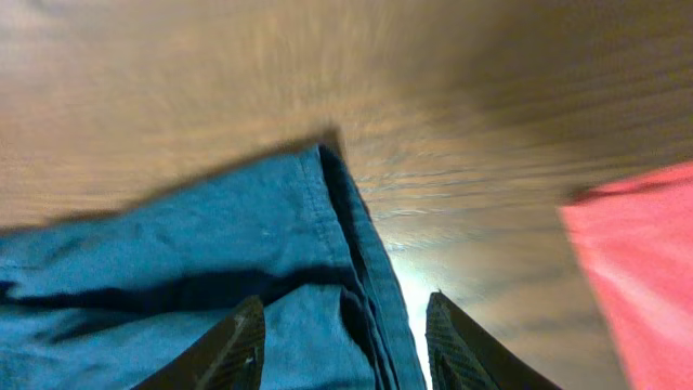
As pictured, are the gripper fingers to the right or the left of the navy cloth seen at <123, 283>? Answer: right
So in this frame, is the red cloth seen at <629, 221> off to the left or the right of the gripper? Answer: right
Direction in the image for moving the red cloth seen at <629, 221> to the navy cloth seen at <123, 283>? Answer up or down. Answer: down
to bring the navy cloth seen at <123, 283> to the red cloth seen at <629, 221>, closer to camera or farther from camera? Answer: closer
